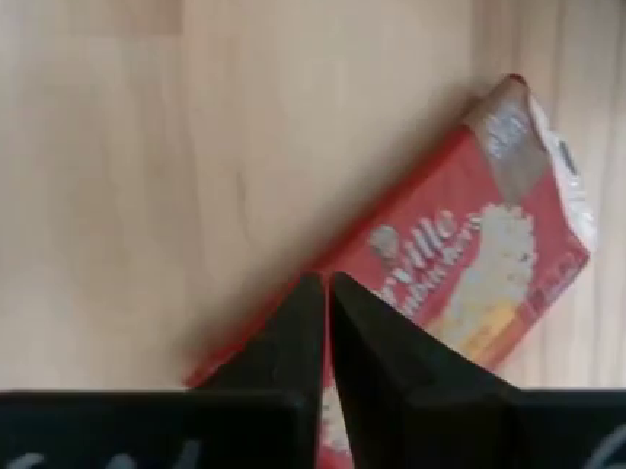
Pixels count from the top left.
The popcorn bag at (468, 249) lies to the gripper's right.
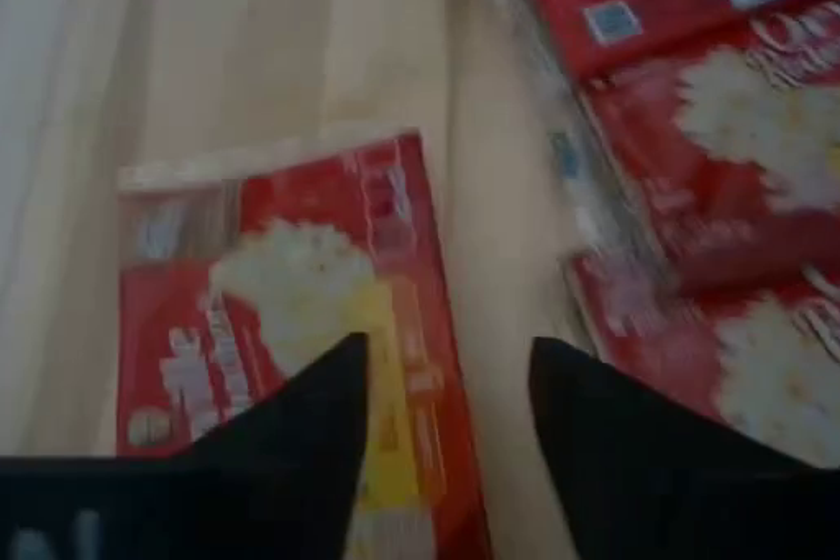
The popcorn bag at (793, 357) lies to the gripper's right.
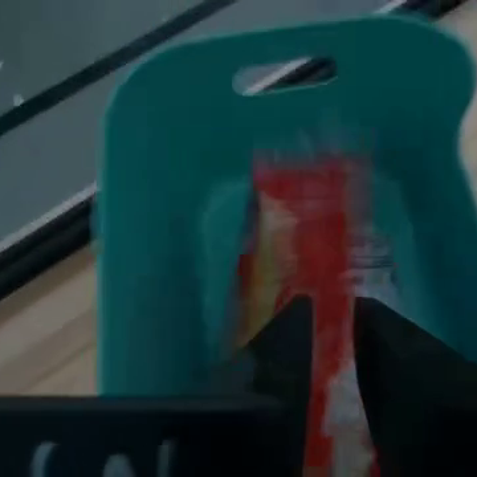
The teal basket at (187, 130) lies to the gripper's left.
